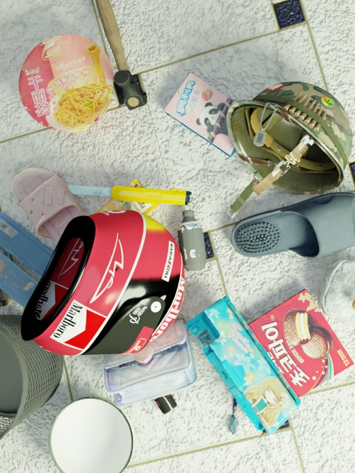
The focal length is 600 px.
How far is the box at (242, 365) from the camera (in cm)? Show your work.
Endpoints: (204, 309), (283, 424)
Physical size ≈ 23.4 cm
Size in the image = √((283 − 204)² + (424 − 309)²) = 140 px
Distance = focal length × physical size ÷ size in the image = 600 × 23.4 ÷ 140 = 100.3 cm
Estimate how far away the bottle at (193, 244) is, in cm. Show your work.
Endpoints: (187, 209), (194, 270)
Physical size ≈ 11.2 cm
Size in the image = √((194 − 187)² + (270 − 209)²) = 61 px
Distance = focal length × physical size ÷ size in the image = 600 × 11.2 ÷ 61 = 110.2 cm
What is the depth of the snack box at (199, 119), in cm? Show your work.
Endpoints: (167, 104), (235, 150)
Physical size ≈ 15.2 cm
Size in the image = √((235 − 167)² + (150 − 104)²) = 82 px
Distance = focal length × physical size ÷ size in the image = 600 × 15.2 ÷ 82 = 111.2 cm
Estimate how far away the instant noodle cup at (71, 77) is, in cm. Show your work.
Endpoints: (67, 34), (67, 132)
Physical size ≈ 18.5 cm
Size in the image = 132 − 34 = 98 px
Distance = focal length × physical size ÷ size in the image = 600 × 18.5 ÷ 98 = 113.3 cm
